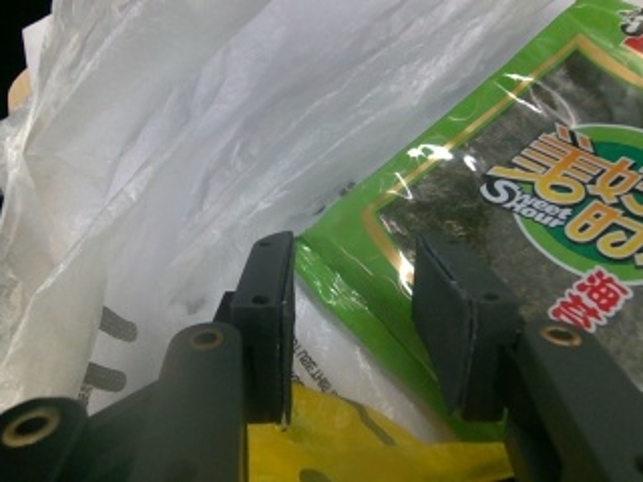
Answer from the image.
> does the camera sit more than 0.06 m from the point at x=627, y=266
yep
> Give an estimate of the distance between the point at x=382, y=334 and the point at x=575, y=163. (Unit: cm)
Looks like 7 cm.
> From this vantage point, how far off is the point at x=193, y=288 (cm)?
Maybe 15 cm.
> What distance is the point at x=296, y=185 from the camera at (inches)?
It's about 6 in away.
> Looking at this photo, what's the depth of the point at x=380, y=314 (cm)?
Looks like 13 cm.
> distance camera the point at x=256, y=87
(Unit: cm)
It's about 17 cm away.
